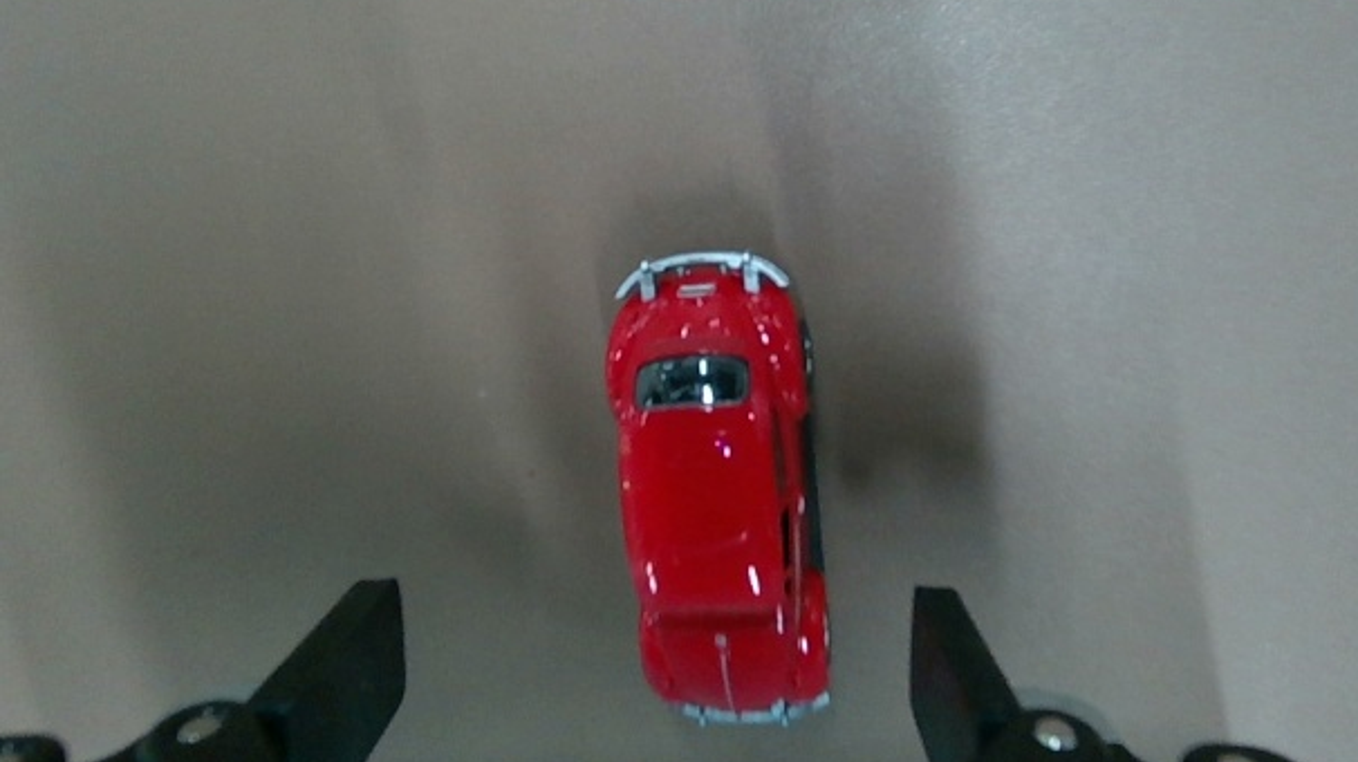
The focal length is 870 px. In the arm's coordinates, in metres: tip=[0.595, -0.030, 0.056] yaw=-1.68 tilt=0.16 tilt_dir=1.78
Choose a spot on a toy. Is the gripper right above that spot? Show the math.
Toy: at (718, 503)
Spot straight below the gripper: (686, 555)
Gap right in the picture ~ 0.007 m
Gap up in the picture ~ 0.012 m
Picture right, in the arm's axes = (cos(yaw), sin(yaw)) = (cos(-1.68), sin(-1.68)) = (-0.109, -0.994)
Picture up, in the arm's axes = (-sin(yaw), cos(yaw)) = (0.994, -0.109)
Move = gap right * picture right + gap up * picture up = 0.007 * (-0.109, -0.994) + 0.012 * (0.994, -0.109) = (0.011, -0.008) m
New position = tip + move = (0.595, -0.030) + (0.011, -0.008) = (0.606, -0.038) m
Distance to move = sqrt(0.011**2 + (-0.008)**2) = 0.014 m
Lined up (within 0.02 m)? 0.014 < 0.02, so yes
